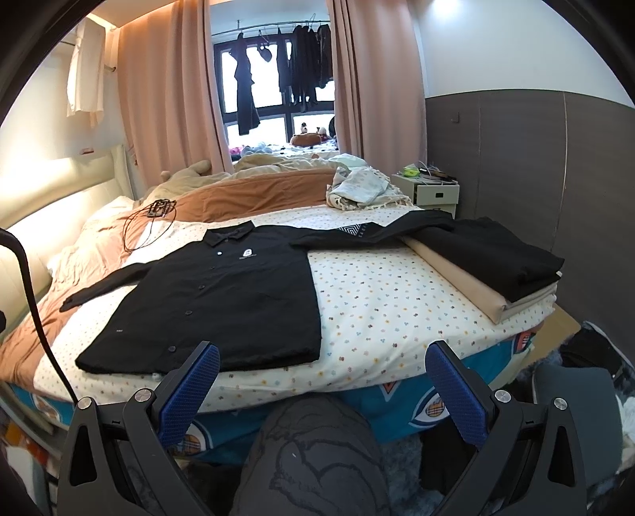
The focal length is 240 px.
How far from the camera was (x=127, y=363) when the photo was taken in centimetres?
30.2

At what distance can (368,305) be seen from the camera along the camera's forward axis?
43.0cm

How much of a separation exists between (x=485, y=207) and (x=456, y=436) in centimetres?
149.9

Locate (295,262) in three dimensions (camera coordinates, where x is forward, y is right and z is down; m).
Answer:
(0.582, -0.060, -0.024)

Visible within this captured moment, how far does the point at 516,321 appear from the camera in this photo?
0.37 meters

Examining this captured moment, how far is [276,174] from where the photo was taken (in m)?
1.12

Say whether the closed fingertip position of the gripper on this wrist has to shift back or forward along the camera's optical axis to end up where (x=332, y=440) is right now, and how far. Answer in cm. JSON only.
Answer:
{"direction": "forward", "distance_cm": 11.6}

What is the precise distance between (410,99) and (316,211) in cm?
153.2

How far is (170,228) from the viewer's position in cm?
95.3

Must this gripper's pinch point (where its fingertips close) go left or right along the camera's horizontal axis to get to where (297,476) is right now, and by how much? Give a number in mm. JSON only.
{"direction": "left", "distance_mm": 28}

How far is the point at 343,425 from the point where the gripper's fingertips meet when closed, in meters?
0.22

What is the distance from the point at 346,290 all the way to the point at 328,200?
2.274ft

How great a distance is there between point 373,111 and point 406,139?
377 millimetres

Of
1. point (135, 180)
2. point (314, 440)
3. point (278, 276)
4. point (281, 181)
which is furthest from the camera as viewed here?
point (135, 180)

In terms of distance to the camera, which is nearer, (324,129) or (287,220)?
(287,220)

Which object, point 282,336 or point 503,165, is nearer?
point 282,336

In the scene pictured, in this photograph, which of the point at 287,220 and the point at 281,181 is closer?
the point at 287,220

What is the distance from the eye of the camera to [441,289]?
0.45m

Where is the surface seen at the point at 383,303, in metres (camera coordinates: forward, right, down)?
(0.432, 0.112, 0.055)

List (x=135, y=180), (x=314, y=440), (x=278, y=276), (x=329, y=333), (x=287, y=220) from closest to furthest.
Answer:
(x=314, y=440) → (x=329, y=333) → (x=278, y=276) → (x=287, y=220) → (x=135, y=180)

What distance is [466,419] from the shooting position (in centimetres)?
6.6

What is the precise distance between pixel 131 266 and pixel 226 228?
39.3 centimetres

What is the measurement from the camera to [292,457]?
23.0cm

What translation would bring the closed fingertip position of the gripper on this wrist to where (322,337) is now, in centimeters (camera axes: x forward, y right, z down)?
(24.5, 0.1, 6.4)

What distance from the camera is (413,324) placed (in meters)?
0.38

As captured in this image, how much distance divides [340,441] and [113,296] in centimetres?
72.1

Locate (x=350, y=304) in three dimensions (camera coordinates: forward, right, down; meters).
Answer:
(0.441, 0.054, 0.057)
